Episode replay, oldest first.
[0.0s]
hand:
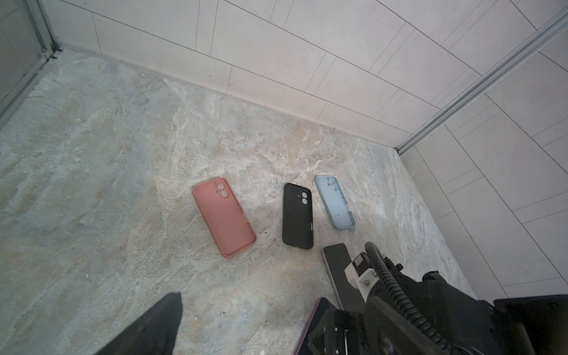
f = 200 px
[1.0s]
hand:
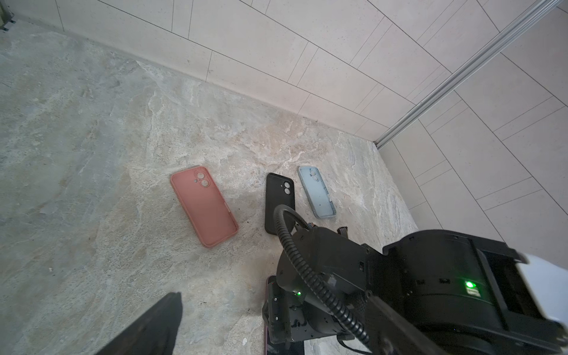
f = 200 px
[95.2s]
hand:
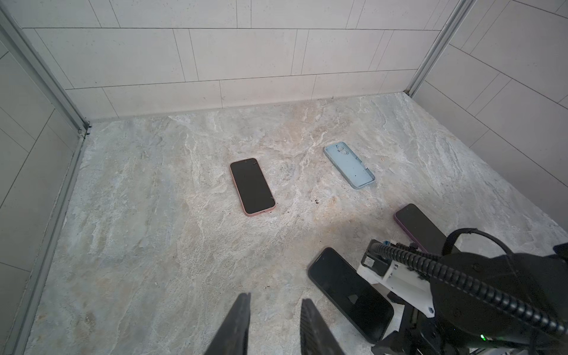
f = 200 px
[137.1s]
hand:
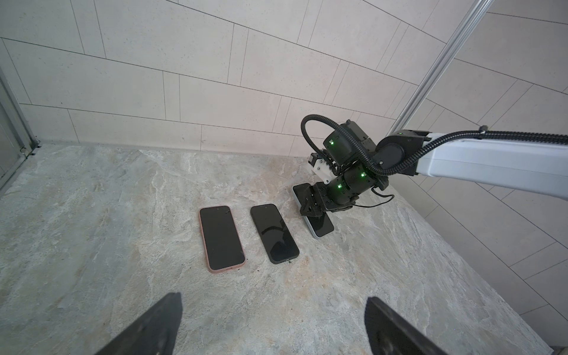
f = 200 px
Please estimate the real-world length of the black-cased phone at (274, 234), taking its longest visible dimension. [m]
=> About 0.15 m
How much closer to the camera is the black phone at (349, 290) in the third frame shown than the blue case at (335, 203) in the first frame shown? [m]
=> 0.18 m
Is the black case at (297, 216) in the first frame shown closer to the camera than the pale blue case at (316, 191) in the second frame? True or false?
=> True
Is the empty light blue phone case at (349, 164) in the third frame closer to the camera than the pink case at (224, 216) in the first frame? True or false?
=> False
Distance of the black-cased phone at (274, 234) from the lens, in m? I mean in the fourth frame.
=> About 0.47 m
